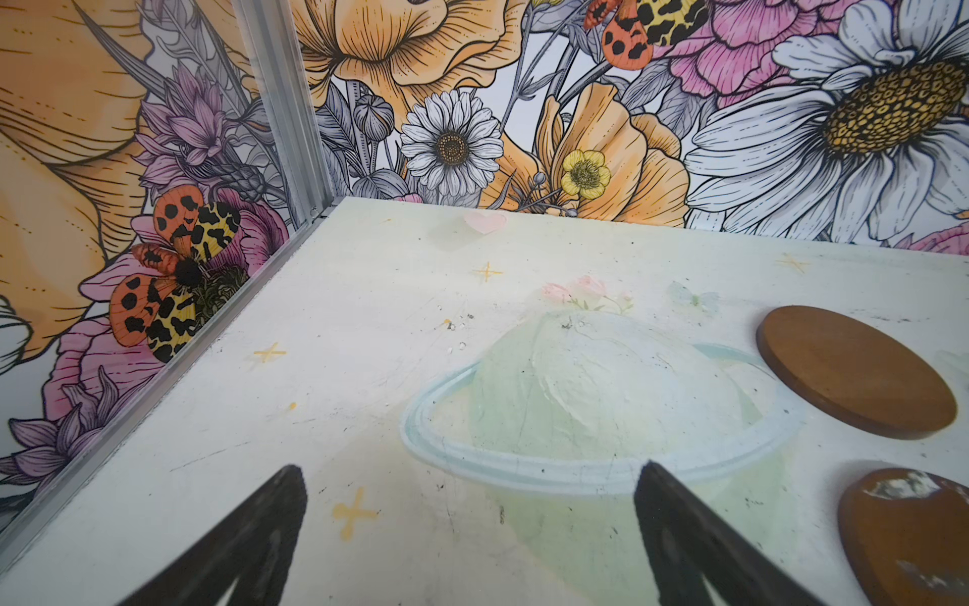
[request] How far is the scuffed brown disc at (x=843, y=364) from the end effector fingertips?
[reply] 31.1 centimeters
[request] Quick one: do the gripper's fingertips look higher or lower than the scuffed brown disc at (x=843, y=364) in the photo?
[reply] lower
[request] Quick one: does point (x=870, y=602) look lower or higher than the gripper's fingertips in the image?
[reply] lower
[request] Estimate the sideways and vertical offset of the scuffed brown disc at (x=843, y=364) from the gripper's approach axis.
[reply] right 27.2 centimeters, then down 6.7 centimeters
